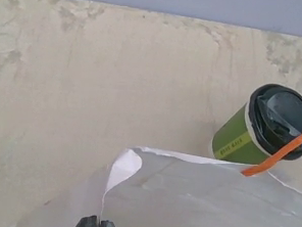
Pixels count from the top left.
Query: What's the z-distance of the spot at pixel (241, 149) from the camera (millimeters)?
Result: 479 millimeters
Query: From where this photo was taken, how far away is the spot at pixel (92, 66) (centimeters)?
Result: 52.9 centimeters
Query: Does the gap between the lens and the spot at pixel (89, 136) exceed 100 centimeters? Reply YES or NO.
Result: NO
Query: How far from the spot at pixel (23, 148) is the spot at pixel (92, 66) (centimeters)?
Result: 15.0 centimeters
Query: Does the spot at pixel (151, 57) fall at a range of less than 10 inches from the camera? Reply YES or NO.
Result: NO
